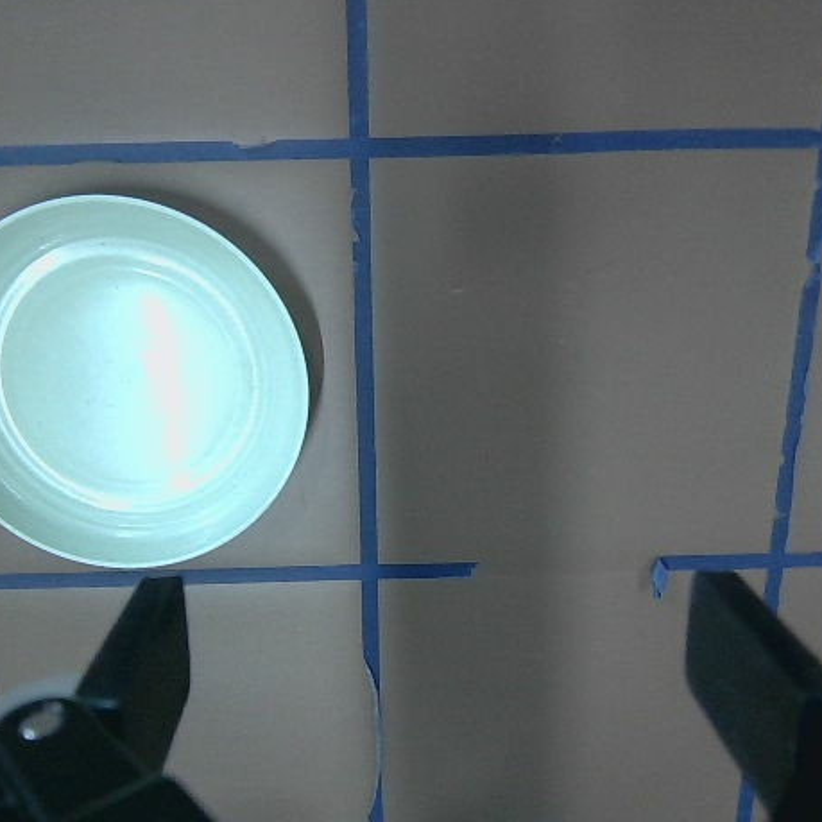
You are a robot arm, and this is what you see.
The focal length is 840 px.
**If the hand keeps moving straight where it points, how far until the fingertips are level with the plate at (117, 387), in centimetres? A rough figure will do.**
29 cm

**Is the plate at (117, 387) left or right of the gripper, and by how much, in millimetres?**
158 mm to the left

